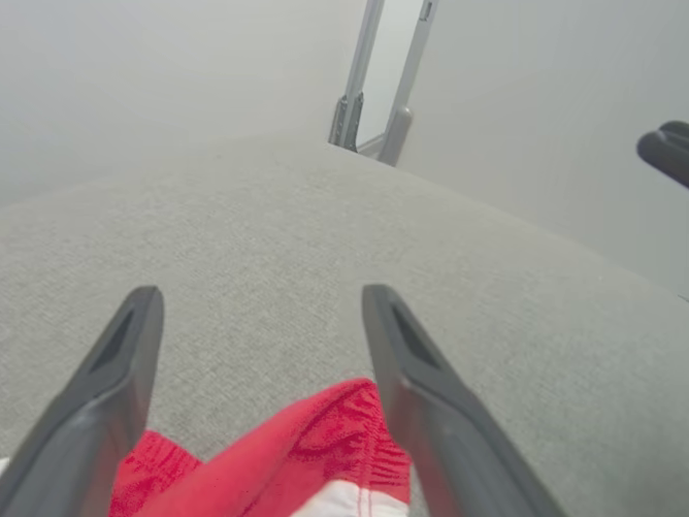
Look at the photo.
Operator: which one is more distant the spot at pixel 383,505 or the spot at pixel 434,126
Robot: the spot at pixel 434,126
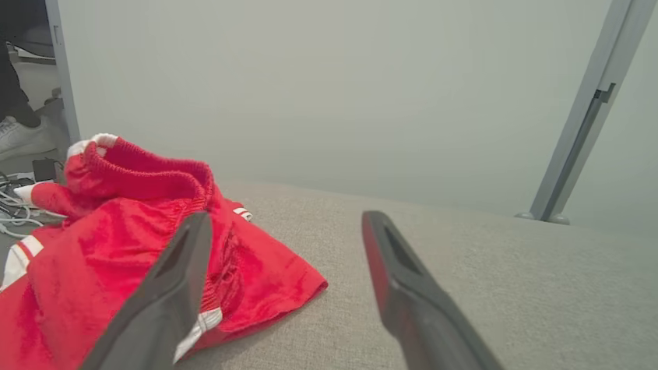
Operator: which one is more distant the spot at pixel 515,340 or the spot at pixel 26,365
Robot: the spot at pixel 515,340
